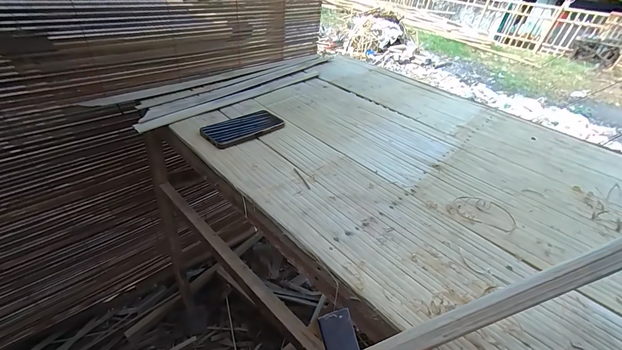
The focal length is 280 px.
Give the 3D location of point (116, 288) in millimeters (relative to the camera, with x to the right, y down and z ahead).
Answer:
(-682, 397, 970)

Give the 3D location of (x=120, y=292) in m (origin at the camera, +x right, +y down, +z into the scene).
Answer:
(-0.688, 0.426, 1.001)

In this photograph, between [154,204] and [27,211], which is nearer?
[27,211]

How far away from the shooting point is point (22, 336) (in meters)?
0.818

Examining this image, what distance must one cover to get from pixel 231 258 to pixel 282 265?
720mm

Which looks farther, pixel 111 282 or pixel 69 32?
pixel 111 282

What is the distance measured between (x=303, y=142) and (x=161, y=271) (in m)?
0.868

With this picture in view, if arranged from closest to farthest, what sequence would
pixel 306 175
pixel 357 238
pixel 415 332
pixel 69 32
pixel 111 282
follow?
pixel 415 332 < pixel 357 238 < pixel 306 175 < pixel 69 32 < pixel 111 282

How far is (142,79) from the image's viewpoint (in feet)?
2.227

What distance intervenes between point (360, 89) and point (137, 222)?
2.703 feet

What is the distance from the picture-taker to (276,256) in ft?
4.197

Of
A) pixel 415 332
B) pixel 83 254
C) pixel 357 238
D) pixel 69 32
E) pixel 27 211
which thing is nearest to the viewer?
pixel 415 332

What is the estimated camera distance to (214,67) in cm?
79.0

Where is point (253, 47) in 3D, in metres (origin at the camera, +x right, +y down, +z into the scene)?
(-0.180, -0.398, 0.864)

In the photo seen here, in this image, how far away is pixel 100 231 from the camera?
2.737ft

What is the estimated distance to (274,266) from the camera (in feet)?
4.063

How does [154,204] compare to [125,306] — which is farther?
[125,306]

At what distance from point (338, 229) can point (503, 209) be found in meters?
0.290

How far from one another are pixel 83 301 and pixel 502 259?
118.3 cm

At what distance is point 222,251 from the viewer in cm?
60.6

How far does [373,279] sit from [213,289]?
0.963 metres

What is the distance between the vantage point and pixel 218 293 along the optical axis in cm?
109.2

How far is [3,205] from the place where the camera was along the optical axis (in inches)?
24.56
